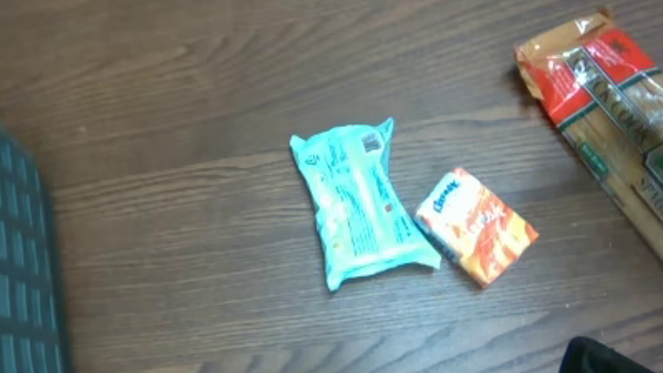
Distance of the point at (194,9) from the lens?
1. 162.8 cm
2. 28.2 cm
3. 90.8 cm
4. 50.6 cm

4

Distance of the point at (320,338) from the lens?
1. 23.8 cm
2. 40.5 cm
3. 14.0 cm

2

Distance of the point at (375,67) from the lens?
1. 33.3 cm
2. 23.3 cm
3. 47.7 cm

3

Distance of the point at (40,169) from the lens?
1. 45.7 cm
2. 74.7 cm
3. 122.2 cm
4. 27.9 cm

1

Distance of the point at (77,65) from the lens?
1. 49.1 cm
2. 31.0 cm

1

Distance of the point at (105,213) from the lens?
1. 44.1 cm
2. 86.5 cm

1

